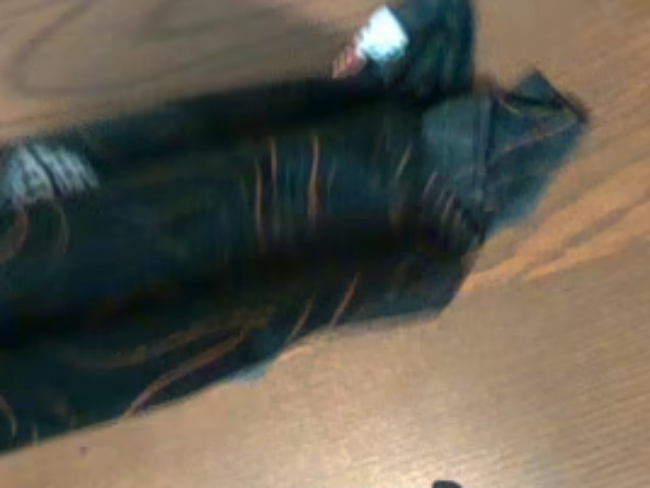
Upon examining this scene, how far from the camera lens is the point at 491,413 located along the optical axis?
464mm

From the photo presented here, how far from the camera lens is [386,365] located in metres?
0.485

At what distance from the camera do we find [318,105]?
0.504 m

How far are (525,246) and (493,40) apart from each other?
136 mm

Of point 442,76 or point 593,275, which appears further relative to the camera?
point 442,76

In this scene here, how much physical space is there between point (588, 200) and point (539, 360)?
103 millimetres

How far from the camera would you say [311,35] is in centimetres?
53.3

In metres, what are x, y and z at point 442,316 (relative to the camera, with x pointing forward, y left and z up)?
(0.481, -0.074, -0.045)

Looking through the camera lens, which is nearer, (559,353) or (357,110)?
(559,353)

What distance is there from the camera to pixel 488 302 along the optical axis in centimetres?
47.5

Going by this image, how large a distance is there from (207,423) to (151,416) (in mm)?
38

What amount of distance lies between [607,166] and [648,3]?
0.109m

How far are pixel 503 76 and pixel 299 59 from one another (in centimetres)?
13.6

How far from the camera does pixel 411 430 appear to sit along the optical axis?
47.5 cm

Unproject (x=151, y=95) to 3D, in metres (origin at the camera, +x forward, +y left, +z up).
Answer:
(0.554, 0.116, 0.101)

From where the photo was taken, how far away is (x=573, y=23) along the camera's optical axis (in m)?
0.490

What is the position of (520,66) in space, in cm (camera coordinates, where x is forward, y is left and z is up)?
(49.4, -12.5, 11.3)

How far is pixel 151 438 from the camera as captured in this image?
0.515 metres

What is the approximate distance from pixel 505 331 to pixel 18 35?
1.315 ft

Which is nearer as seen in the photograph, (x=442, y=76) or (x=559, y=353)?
(x=559, y=353)

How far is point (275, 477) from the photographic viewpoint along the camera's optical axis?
491 millimetres
